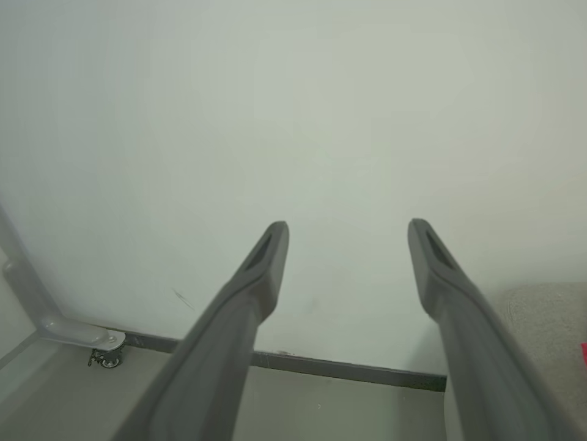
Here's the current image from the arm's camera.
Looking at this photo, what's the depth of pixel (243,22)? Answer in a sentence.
It's 13.5 inches away.
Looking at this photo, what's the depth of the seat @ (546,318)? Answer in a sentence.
It's 10.9 inches away.
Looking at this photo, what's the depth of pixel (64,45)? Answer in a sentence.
It's 16.7 inches away.
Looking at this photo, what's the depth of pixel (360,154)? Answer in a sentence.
It's 14.8 inches away.
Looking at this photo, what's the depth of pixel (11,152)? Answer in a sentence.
It's 21.8 inches away.
